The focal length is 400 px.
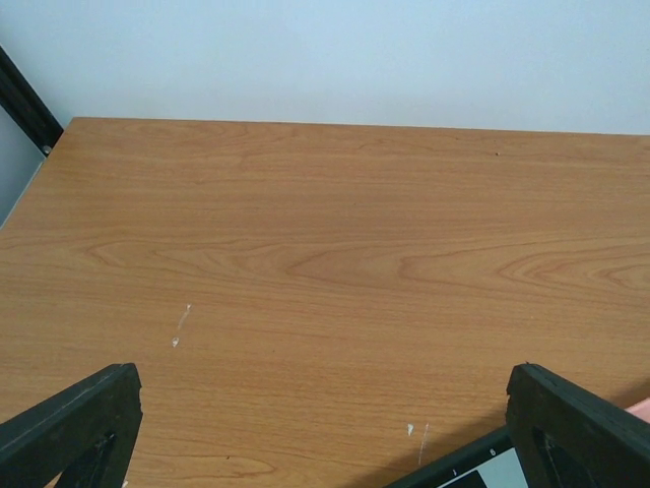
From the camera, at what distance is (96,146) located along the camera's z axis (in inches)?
18.81

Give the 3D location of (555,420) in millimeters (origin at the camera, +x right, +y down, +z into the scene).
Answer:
(45, 34, 76)

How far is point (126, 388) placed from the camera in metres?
0.089

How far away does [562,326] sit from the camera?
337 mm

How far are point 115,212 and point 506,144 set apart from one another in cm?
44.3

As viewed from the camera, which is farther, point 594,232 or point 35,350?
point 594,232

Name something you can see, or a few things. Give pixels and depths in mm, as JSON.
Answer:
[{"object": "worktop", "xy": [325, 254], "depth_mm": 383}]

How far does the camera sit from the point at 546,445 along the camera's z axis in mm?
81

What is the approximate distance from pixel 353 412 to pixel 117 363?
0.200 metres

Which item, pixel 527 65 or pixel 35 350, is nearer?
pixel 35 350

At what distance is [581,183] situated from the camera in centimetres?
42.4

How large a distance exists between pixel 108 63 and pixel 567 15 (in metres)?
0.474

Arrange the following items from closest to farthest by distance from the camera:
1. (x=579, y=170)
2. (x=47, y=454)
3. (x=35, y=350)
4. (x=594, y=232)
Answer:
(x=47, y=454) → (x=35, y=350) → (x=594, y=232) → (x=579, y=170)

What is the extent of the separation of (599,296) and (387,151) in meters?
0.254

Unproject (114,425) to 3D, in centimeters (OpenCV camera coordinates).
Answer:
(-4.4, 3.8, 8.3)

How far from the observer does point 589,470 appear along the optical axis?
69mm

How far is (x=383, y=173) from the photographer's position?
0.439 m

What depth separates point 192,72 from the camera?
0.444 m
